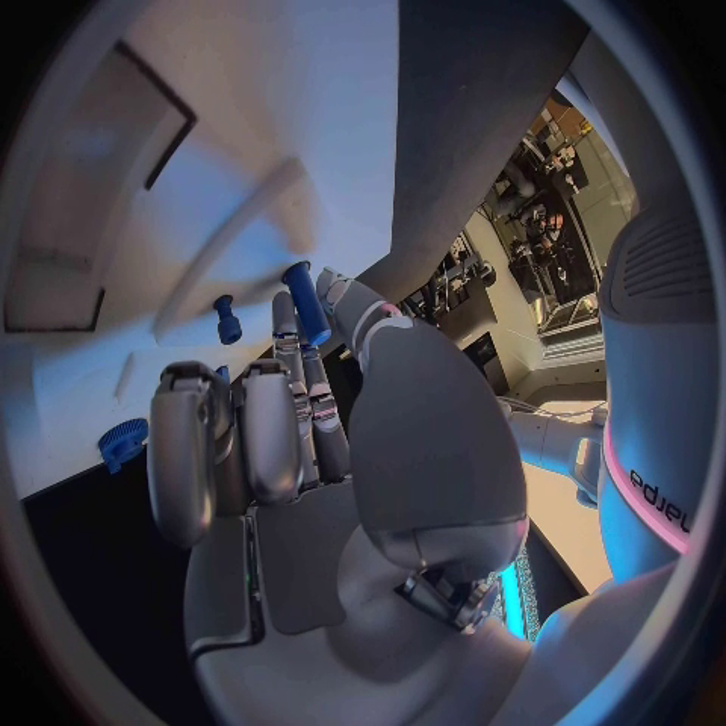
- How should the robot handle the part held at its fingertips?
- Keep a gentle but firm pinch on it so that it doesn't slip or get squashed.
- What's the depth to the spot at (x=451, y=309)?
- 1.458 metres
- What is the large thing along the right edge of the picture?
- It is a rounded, light-coloured robot arm with a glowing pink ring.
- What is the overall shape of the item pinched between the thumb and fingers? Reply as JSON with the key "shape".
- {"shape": "cylinder"}
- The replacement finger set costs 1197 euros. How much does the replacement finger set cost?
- The replacement finger set costs 1197 euros.
